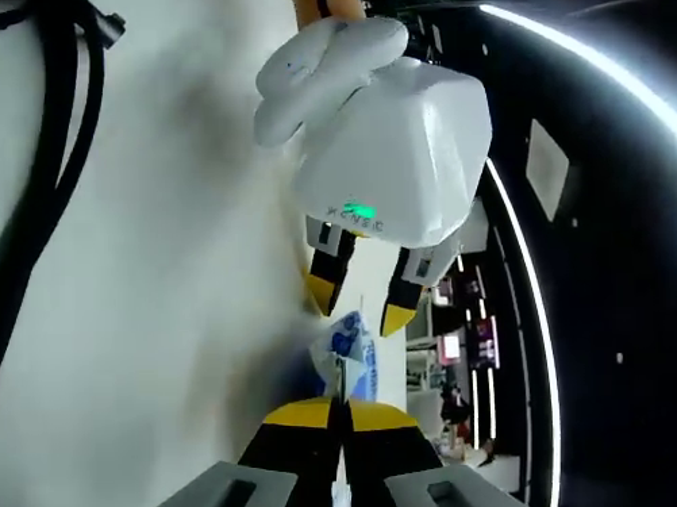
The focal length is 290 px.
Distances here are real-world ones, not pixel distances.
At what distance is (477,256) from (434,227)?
5.299m

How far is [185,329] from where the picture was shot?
10.2cm

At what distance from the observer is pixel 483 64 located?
147.51 inches

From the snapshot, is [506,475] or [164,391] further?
[506,475]

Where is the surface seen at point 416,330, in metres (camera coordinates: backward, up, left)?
(-2.467, -0.692, -0.713)

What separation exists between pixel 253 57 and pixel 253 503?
24.4 centimetres

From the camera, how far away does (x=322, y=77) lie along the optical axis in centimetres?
7.8

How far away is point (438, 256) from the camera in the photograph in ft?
0.579

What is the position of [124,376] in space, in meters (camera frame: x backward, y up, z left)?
(-0.069, -0.039, 0.071)

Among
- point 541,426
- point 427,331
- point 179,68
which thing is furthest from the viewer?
point 541,426

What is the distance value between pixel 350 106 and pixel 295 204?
0.147 m

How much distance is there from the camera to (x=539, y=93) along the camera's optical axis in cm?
269.1

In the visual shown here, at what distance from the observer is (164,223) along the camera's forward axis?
9.8 cm

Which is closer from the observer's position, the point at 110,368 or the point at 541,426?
the point at 110,368

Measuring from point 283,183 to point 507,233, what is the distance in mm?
5264

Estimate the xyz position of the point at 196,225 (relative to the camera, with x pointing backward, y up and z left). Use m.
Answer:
(-0.116, 0.013, 0.063)

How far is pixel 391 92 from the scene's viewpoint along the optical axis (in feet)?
0.233

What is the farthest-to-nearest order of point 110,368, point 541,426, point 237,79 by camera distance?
point 541,426
point 237,79
point 110,368

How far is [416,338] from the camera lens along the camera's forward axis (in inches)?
95.89

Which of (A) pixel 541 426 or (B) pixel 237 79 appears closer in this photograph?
(B) pixel 237 79

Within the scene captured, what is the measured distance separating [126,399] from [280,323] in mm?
115

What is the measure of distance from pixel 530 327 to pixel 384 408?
16.693 feet

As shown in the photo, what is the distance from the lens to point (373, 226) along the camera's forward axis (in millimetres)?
91
